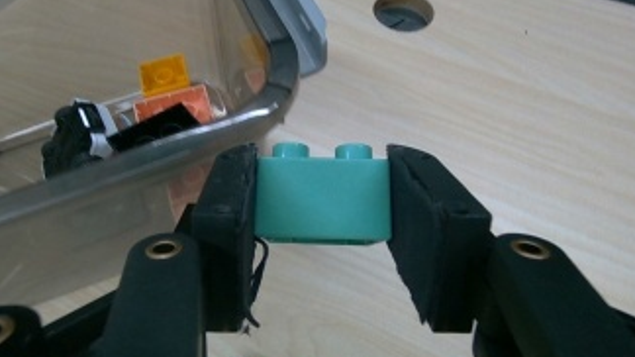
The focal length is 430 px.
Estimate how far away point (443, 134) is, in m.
0.292
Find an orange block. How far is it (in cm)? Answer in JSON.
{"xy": [163, 73], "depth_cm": 29.4}
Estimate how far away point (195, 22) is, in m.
0.281
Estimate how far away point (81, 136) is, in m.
0.236
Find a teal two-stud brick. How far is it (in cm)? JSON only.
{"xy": [322, 204], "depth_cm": 9.6}
